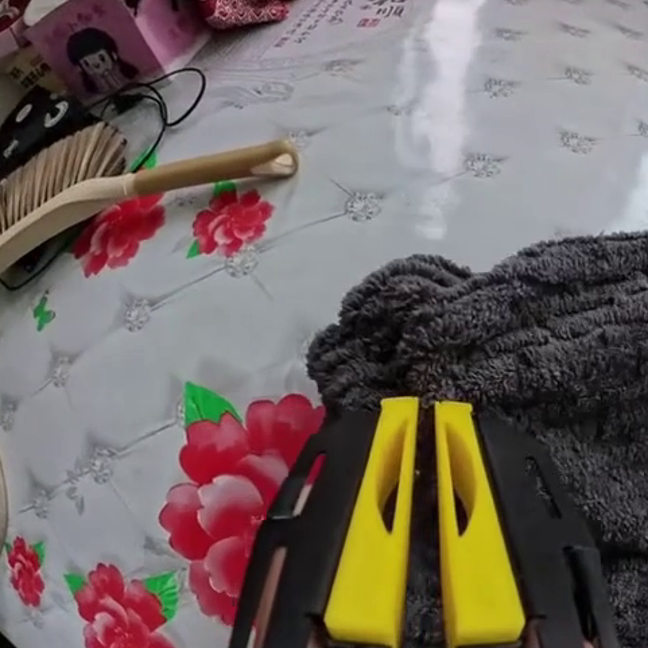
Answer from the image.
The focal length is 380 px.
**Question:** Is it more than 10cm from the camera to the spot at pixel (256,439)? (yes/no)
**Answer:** Yes.

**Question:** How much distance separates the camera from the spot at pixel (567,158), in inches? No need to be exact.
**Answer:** Roughly 13in.

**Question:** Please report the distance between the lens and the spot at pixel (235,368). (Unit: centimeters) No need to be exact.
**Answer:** Roughly 32cm.

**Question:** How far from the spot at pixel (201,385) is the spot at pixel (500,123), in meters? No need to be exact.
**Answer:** Roughly 0.39m.

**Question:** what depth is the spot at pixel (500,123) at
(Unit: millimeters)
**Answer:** Roughly 352mm.

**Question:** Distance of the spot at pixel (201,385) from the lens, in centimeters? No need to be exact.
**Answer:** Roughly 32cm.

